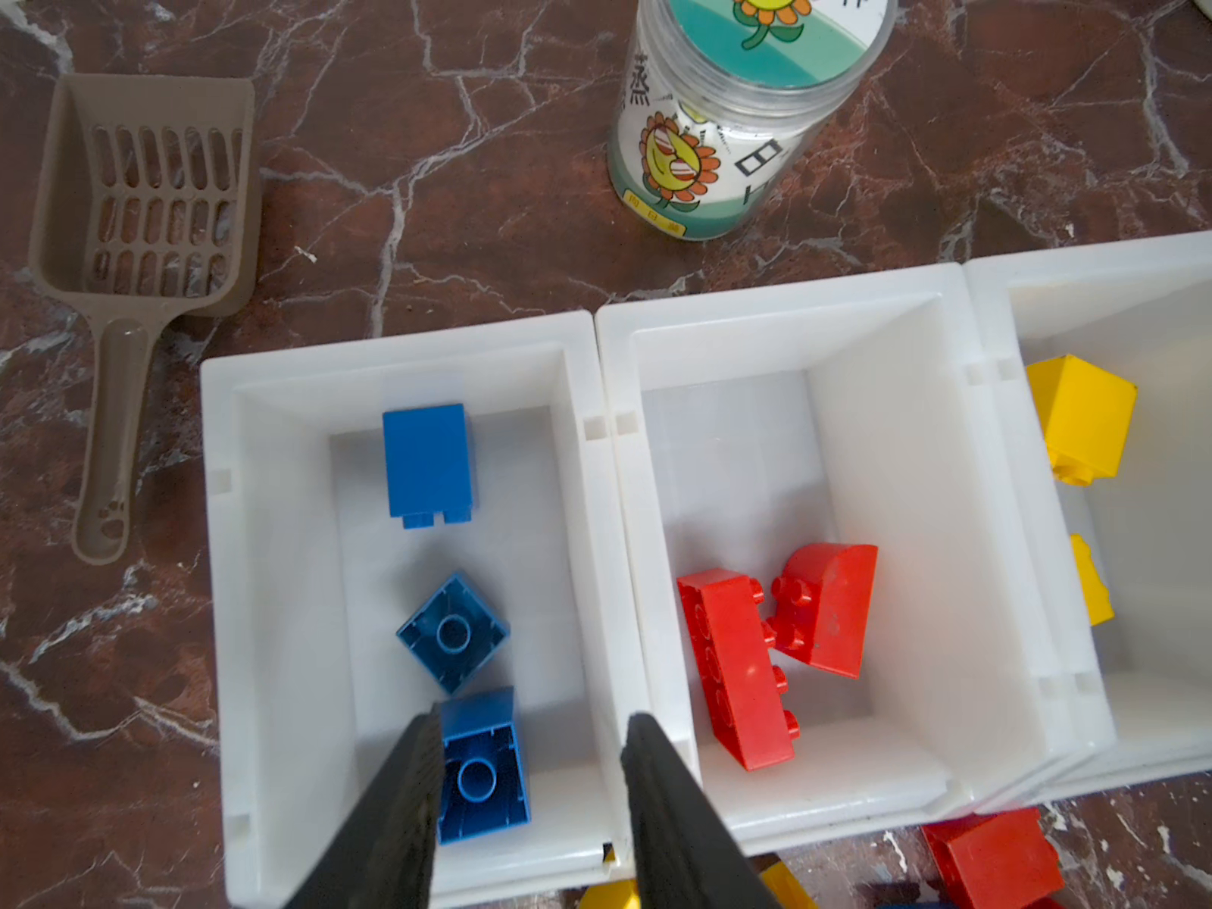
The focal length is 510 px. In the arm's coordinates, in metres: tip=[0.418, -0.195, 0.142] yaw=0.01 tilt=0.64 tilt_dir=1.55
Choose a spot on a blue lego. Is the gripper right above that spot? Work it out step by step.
Blue lego: pixel (427, 443)
Where the gripper would land: (523, 632)
Error right in the picture ~ -0.036 m
Error up in the picture ~ 0.071 m
Picture right, in the arm's axes = (cos(yaw), sin(yaw)) = (cos(0.01), sin(0.01)) = (1.000, 0.010)
Picture up, in the arm's axes = (-sin(yaw), cos(yaw)) = (-0.010, 1.000)
Move = error right * picture right + error up * picture up = -0.036 * (1.000, 0.010) + 0.071 * (-0.010, 1.000) = (-0.037, 0.071) m
Goal = tip + move = (0.418, -0.195) + (-0.037, 0.071) = (0.381, -0.124) m
Distance to move = sqrt((-0.037)**2 + 0.071**2) = 0.080 m
Lined up (within 0.02 m)? 0.080 >= 0.02, so no
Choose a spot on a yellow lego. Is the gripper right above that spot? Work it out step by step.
Yellow lego: pixel (1084, 399)
Where the gripper would land: (523, 632)
Error right in the picture ~ 0.228 m
Error up in the picture ~ 0.087 m
Picture right, in the arm's axes = (cos(yaw), sin(yaw)) = (cos(0.01), sin(0.01)) = (1.000, 0.010)
Picture up, in the arm's axes = (-sin(yaw), cos(yaw)) = (-0.010, 1.000)
Move = error right * picture right + error up * picture up = 0.228 * (1.000, 0.010) + 0.087 * (-0.010, 1.000) = (0.227, 0.089) m
Goal = tip + move = (0.418, -0.195) + (0.227, 0.089) = (0.645, -0.106) m
Distance to move = sqrt(0.227**2 + 0.089**2) = 0.244 m
Lined up (within 0.02 m)? 0.244 >= 0.02, so no
